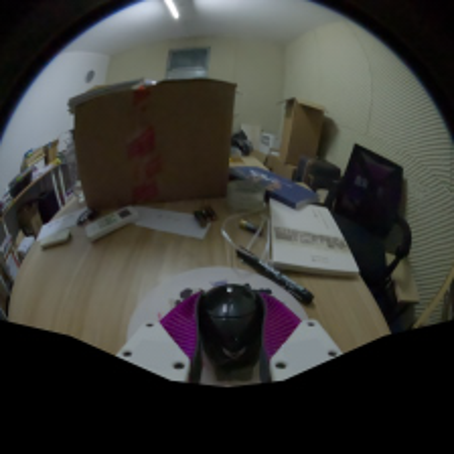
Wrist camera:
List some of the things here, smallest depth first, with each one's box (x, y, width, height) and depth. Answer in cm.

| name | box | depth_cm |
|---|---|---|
| white cable | [221, 209, 49, 48] | 31.8 |
| white paperback book | [270, 199, 89, 77] | 32.4 |
| white remote control | [85, 207, 53, 34] | 35.1 |
| large brown cardboard box | [75, 79, 160, 130] | 35.3 |
| small black object | [77, 209, 20, 16] | 35.4 |
| white paper sheet | [136, 207, 75, 32] | 36.7 |
| small black object | [195, 211, 12, 16] | 37.7 |
| small black object | [203, 207, 14, 14] | 39.3 |
| clear plastic container | [227, 180, 39, 31] | 40.5 |
| blue book | [229, 166, 89, 43] | 45.5 |
| large brown cardboard box | [280, 97, 44, 69] | 160.2 |

